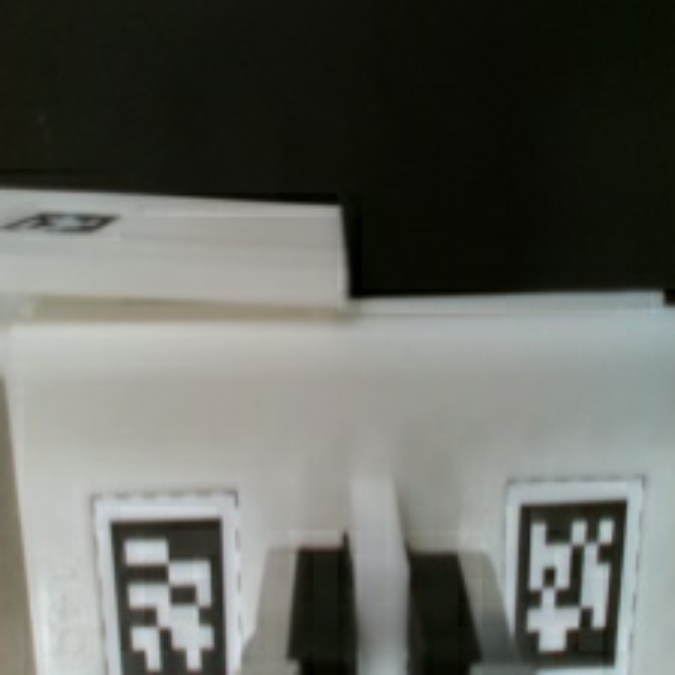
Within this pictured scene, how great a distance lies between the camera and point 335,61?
5.11 inches

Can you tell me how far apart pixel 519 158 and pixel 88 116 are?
119 mm

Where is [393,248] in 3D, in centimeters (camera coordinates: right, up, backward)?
(1.5, 1.4, -13.7)

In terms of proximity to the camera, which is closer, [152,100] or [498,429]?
[498,429]

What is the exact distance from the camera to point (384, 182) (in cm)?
13.4

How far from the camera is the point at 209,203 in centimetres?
13.1

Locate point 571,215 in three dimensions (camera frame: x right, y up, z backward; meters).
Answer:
(0.065, 0.019, -0.136)

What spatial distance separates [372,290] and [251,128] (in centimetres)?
4.3

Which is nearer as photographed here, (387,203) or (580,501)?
(580,501)

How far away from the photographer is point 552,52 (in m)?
0.130

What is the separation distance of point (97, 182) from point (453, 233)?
10.0 cm

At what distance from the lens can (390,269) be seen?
137 millimetres

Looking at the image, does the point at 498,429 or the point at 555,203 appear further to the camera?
the point at 555,203

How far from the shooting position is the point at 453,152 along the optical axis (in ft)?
0.437

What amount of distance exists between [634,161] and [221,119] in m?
0.115

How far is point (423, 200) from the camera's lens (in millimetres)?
135

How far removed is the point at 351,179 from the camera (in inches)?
5.27

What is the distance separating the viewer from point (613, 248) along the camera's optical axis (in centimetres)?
13.7

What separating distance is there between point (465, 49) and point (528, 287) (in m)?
0.042

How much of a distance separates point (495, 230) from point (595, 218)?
2.8cm

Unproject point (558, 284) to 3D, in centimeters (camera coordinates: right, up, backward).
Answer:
(6.3, 0.8, -13.8)
